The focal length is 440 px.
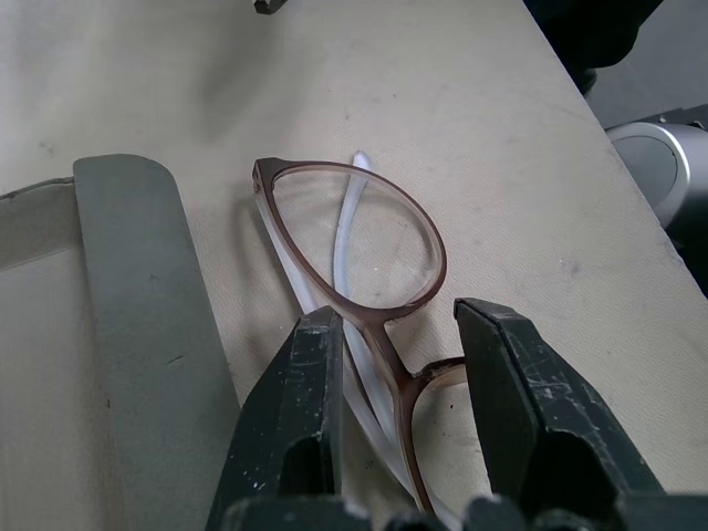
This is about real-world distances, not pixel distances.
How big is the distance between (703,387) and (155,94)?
0.629 ft

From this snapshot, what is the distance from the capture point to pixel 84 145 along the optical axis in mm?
142

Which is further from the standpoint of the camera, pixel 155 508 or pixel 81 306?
pixel 81 306

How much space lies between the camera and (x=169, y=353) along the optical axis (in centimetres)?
9.5

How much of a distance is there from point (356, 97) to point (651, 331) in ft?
0.390

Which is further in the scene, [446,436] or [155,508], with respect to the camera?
[446,436]

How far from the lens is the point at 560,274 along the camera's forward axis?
0.129m

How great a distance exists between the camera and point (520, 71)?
0.532ft

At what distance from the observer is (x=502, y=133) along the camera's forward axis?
0.493 feet

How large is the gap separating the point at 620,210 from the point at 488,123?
5.2 centimetres

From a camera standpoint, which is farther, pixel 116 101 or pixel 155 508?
pixel 116 101

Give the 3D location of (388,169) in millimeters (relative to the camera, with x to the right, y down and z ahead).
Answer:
(12, -32, 143)

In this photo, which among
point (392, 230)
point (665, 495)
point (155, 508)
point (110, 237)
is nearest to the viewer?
point (665, 495)

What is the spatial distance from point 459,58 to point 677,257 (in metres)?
0.101

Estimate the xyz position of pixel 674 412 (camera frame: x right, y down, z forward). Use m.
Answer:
(0.085, 0.039, 0.114)

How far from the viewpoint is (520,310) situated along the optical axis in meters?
0.124

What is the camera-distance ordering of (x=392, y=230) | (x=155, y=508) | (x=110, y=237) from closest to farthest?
(x=155, y=508) → (x=110, y=237) → (x=392, y=230)

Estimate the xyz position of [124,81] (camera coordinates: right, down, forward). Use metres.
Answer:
(-0.081, -0.066, 0.153)

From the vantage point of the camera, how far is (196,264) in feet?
0.350

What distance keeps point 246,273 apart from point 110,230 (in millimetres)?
37

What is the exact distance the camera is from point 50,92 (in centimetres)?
15.0

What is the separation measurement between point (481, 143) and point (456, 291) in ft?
0.182

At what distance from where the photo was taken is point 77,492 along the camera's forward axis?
102 mm
